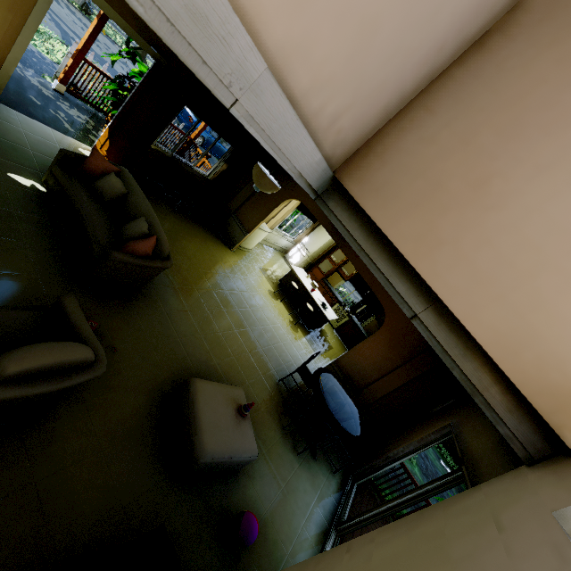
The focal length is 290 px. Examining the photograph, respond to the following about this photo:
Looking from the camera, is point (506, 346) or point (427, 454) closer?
point (506, 346)

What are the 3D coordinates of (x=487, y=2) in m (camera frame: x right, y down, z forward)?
(0.97, -1.36, 1.37)

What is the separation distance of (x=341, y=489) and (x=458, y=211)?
521 centimetres

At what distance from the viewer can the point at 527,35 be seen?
1.47m

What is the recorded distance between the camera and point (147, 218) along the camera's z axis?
13.2 ft

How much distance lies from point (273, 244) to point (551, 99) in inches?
405

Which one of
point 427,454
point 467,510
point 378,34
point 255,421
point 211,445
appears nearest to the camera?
point 378,34

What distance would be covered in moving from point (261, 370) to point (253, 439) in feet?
6.10

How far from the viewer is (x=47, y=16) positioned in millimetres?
10422

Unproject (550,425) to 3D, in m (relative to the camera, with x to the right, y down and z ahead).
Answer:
(1.24, 0.65, 1.34)

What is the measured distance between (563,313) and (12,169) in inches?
228

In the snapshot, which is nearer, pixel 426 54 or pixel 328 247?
pixel 426 54

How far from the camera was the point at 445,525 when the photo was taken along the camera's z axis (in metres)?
1.40

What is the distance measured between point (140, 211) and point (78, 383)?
2.71 m

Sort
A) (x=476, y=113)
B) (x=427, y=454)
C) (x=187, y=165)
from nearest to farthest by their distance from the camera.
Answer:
(x=476, y=113) → (x=187, y=165) → (x=427, y=454)

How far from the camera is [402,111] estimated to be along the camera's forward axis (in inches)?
66.7

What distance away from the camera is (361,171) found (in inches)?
69.7

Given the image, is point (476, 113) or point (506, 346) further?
point (476, 113)

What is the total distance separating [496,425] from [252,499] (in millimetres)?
3100

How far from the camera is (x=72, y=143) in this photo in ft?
17.5

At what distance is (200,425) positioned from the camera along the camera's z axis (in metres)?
3.08

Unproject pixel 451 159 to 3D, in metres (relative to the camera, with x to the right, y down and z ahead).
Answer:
(0.92, -0.70, 1.57)

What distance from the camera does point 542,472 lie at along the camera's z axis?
4.38 feet
